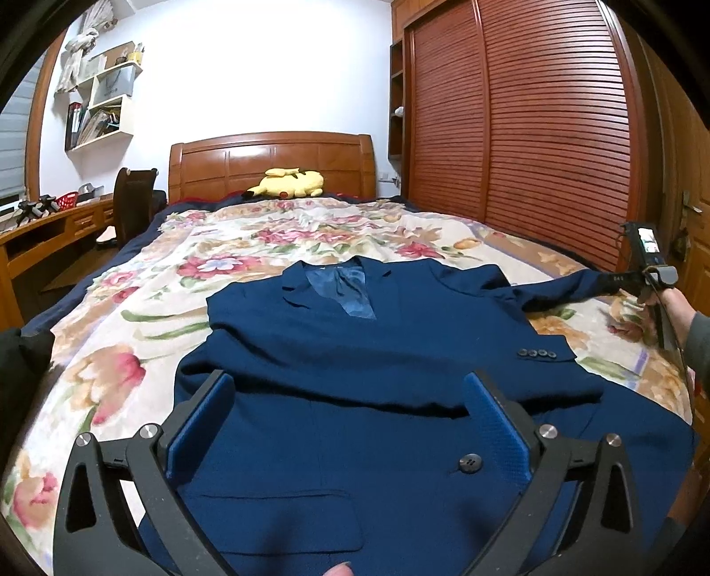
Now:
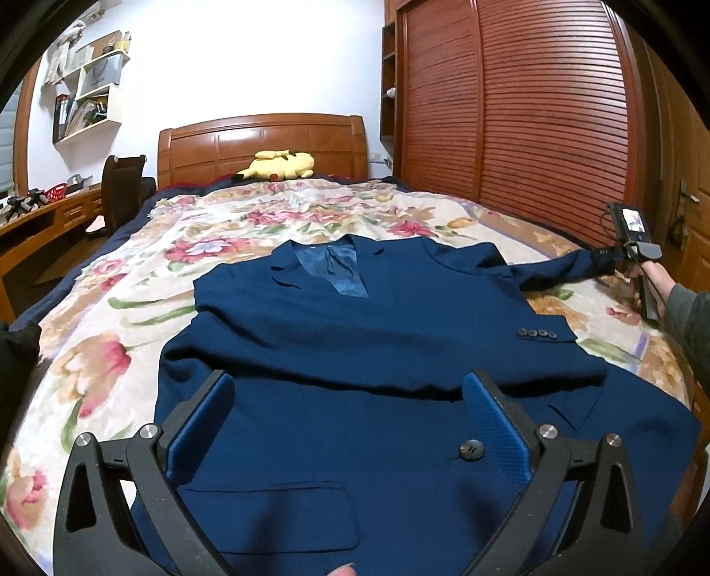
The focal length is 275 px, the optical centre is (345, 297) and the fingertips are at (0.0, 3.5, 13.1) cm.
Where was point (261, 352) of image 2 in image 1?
[273, 369]
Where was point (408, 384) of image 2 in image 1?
[412, 401]
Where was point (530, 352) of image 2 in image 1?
[530, 372]
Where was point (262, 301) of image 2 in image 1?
[273, 321]
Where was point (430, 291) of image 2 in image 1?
[435, 313]
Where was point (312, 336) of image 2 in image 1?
[321, 356]
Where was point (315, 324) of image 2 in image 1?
[325, 344]
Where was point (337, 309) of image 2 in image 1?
[346, 330]
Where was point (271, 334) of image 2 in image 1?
[283, 353]
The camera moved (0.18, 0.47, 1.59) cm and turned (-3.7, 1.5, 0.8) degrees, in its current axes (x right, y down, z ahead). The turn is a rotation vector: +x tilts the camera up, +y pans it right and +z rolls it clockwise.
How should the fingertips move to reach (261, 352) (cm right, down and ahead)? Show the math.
Same point in image 1: (273, 369)
Lens distortion: small
Without the rotation = (273, 369) rotated by (3.7, -1.5, -0.8) degrees = (267, 352)
Parallax in x = 267 - 261 = 6 px, too small to triangulate
Estimated depth ≈ 23.9 cm
Right of the camera ≈ -7.7 cm
Down from the camera ≈ 5.0 cm
Offset = (right, down, depth) - fingertips = (-7.7, 5.0, 23.9) - (0.0, 3.5, 13.1) = (-7.7, 1.5, 10.8) cm
Between the fingers? no
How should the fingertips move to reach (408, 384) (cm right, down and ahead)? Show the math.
Same point in image 1: (412, 401)
Lens distortion: small
Without the rotation = (412, 401) rotated by (3.7, -1.5, -0.8) degrees = (404, 380)
Parallax in x = 404 - 408 = -4 px, too small to triangulate
Estimated depth ≈ 21.7 cm
Right of the camera ≈ 5.2 cm
Down from the camera ≈ 7.2 cm
Offset = (right, down, depth) - fingertips = (5.2, 7.2, 21.7) - (0.0, 3.5, 13.1) = (5.2, 3.7, 8.6) cm
Between the fingers? no
